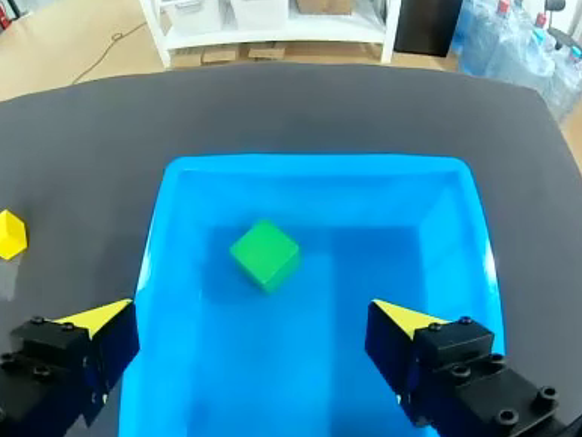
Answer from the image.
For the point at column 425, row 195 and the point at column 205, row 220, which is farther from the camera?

The point at column 205, row 220 is the farther one.

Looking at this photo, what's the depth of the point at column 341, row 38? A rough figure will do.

The point at column 341, row 38 sits about 1258 mm away.

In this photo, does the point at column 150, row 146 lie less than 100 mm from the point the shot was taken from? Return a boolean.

False

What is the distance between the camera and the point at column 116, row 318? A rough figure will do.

90 mm.

